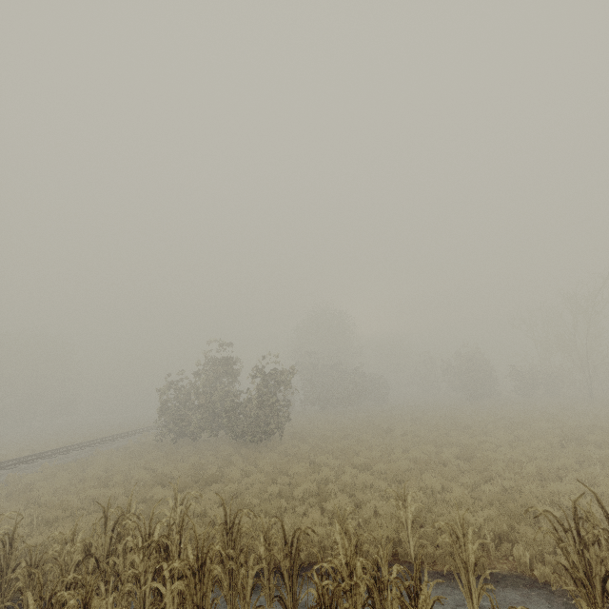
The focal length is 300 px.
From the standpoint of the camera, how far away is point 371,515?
7.39 metres

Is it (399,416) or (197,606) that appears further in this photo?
(399,416)

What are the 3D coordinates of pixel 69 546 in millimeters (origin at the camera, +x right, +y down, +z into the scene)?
(-4480, 4626, 5816)

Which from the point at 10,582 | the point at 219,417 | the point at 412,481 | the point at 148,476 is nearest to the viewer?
the point at 10,582

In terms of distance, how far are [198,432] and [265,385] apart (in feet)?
17.9

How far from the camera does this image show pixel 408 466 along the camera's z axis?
1216cm

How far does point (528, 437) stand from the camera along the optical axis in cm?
1412

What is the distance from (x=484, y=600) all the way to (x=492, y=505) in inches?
140

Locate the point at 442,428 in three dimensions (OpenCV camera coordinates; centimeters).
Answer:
(804, 721, 1767)

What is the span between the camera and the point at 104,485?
41.1 feet

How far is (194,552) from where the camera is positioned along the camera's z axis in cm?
698

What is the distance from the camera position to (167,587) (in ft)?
14.7

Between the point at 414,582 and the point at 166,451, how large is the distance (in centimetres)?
1862

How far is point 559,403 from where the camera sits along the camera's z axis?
25438mm

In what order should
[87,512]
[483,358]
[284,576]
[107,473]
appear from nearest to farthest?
[284,576]
[87,512]
[107,473]
[483,358]

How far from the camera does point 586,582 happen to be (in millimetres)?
3439

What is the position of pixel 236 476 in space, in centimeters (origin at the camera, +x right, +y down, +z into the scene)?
(-270, 680, 1206)

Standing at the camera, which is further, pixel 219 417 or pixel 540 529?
pixel 219 417

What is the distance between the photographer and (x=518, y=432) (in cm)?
1536

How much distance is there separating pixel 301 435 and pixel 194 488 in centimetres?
1102

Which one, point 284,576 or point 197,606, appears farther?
point 284,576

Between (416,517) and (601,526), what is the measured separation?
10.4 feet
